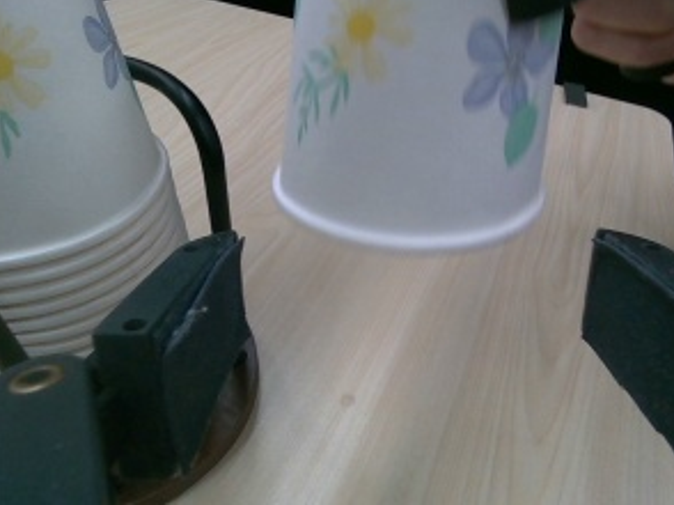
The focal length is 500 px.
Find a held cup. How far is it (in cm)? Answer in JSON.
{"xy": [409, 102], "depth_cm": 10.1}
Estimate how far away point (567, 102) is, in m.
0.464
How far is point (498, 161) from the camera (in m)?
0.109
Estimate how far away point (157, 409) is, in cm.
6.6
